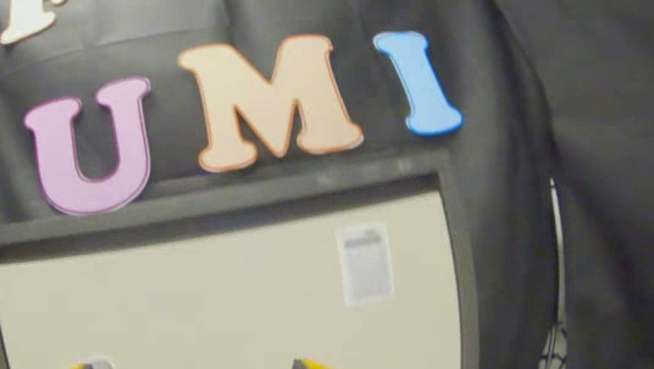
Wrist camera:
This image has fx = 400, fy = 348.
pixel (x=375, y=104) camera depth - 677 mm
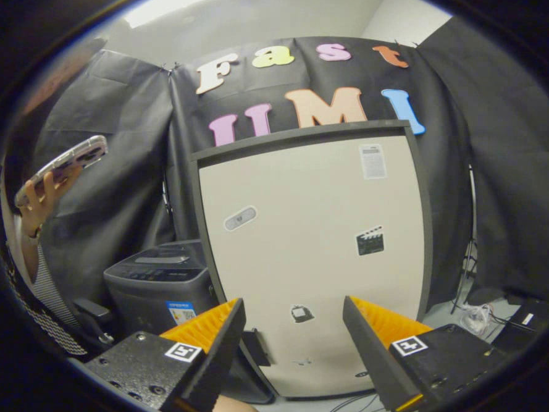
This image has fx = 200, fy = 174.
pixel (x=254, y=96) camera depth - 782 mm
